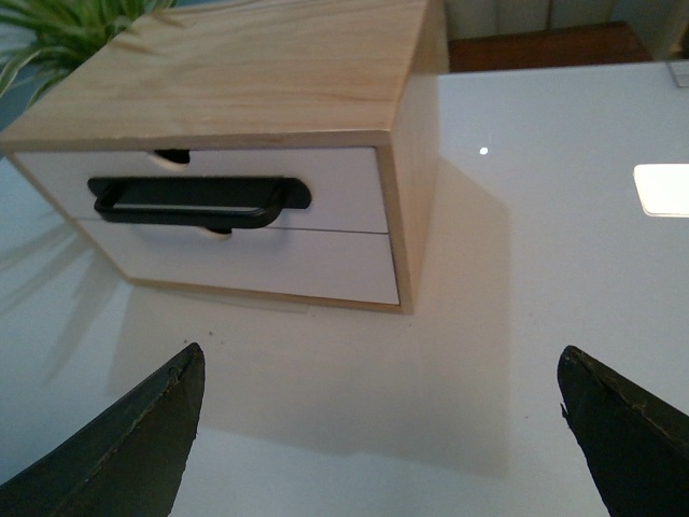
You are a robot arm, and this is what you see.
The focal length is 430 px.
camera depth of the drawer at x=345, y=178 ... 297 mm
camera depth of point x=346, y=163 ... 287 mm
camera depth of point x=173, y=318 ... 482 mm
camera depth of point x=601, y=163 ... 524 mm
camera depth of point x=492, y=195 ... 521 mm
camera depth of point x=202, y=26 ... 448 mm
